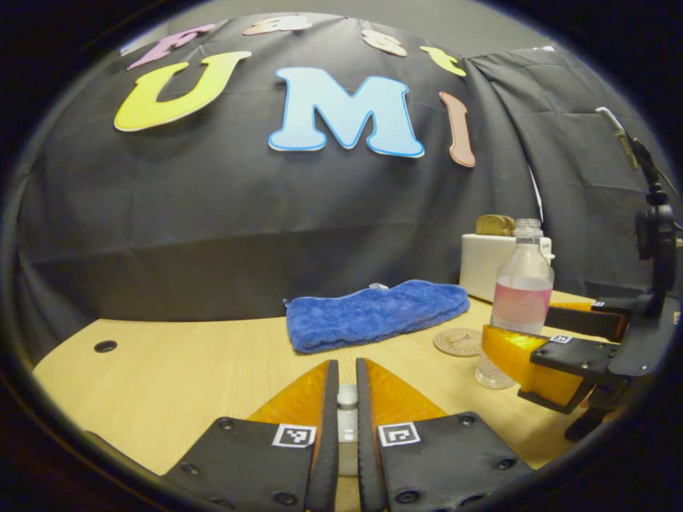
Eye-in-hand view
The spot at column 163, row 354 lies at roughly 0.253 m from the camera.
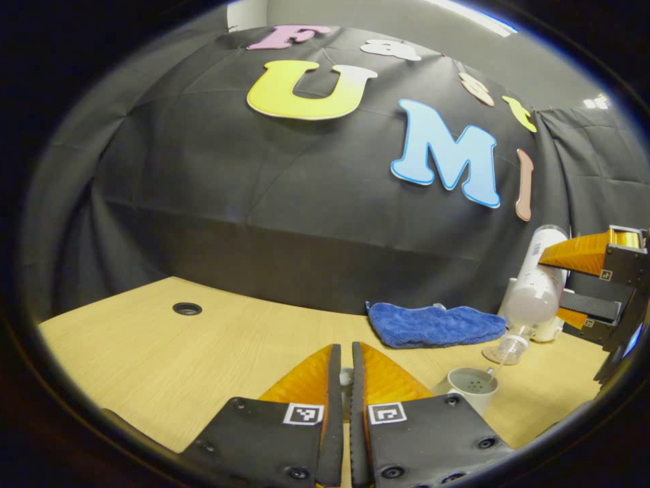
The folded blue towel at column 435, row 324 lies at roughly 0.393 m from the camera.
